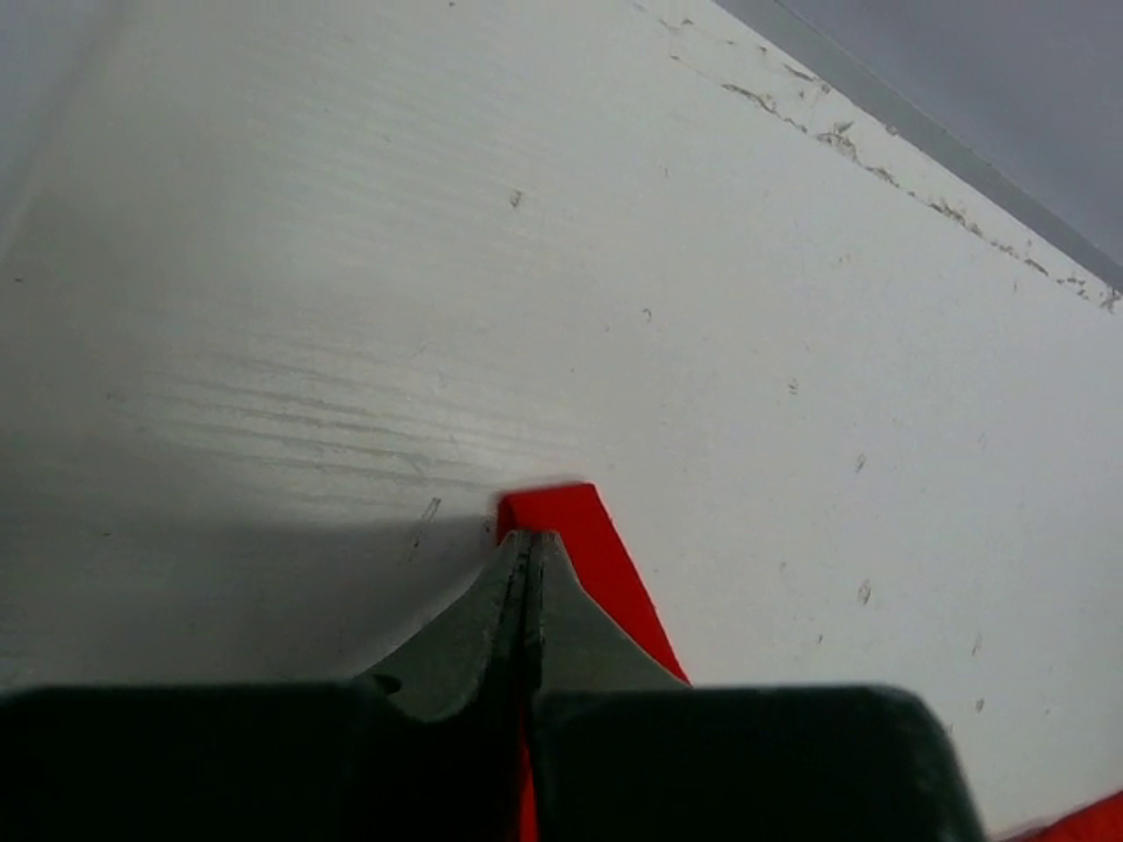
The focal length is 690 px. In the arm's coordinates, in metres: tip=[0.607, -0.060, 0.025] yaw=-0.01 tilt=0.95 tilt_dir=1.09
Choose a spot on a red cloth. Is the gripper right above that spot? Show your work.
Red cloth: at (571, 509)
Spot straight below the gripper: (513, 532)
Gap right in the picture ≈ 0.014 m
Gap up in the picture ≈ 0.005 m
Picture right, in the arm's axes = (cos(yaw), sin(yaw)) = (cos(-0.01), sin(-0.01)) = (1.000, -0.010)
Picture up, in the arm's axes = (-sin(yaw), cos(yaw)) = (0.010, 1.000)
Move = gap right · picture right + gap up · picture up = 0.014 · (1.000, -0.010) + 0.005 · (0.010, 1.000) = (0.014, 0.005) m
Goal = tip + move = (0.607, -0.060) + (0.014, 0.005) = (0.621, -0.055) m
Distance to move = √(0.014² + 0.005²) = 0.015 m
Lined up (within 0.02 m)? 0.015 < 0.02, so yes
